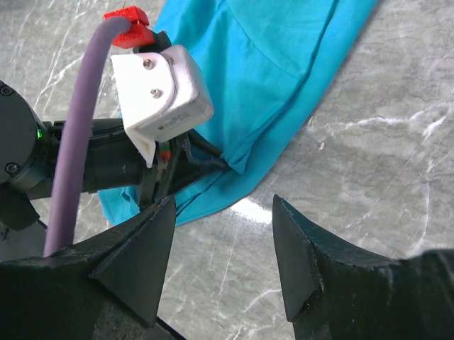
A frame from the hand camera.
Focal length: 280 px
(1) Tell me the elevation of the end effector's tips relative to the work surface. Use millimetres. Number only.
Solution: 154
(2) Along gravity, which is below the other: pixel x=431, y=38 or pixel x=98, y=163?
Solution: pixel x=431, y=38
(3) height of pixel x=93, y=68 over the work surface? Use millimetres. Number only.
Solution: 213
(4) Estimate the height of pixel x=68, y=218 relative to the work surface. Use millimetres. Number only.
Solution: 226
